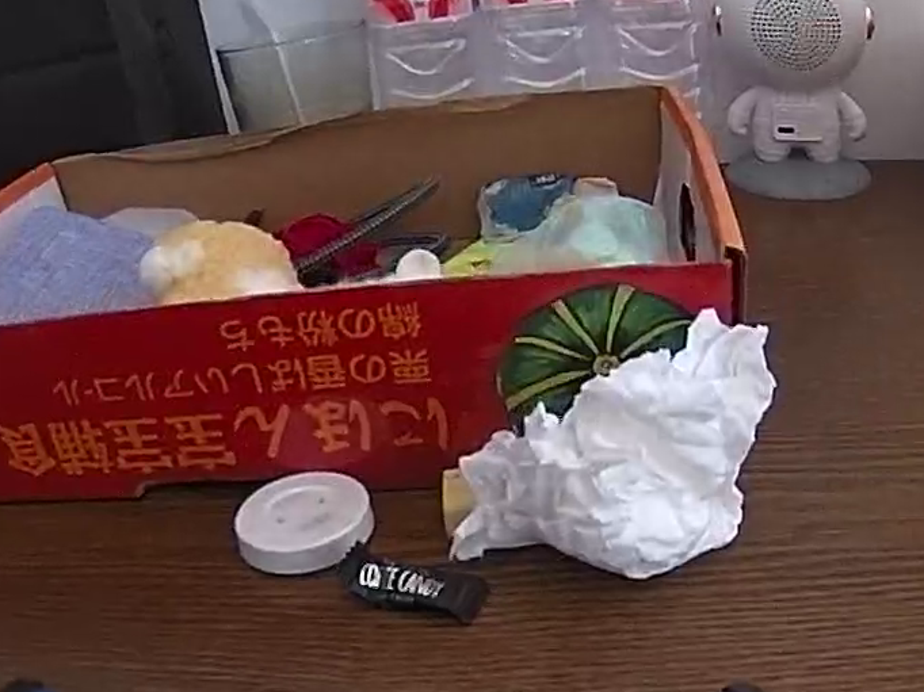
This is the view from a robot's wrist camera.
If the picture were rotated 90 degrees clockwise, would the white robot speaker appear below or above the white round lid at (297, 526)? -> below
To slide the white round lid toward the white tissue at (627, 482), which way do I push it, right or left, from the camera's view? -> right
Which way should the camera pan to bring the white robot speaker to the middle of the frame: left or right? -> right
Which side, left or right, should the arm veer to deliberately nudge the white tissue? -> right
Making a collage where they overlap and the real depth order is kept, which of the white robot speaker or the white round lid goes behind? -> the white robot speaker
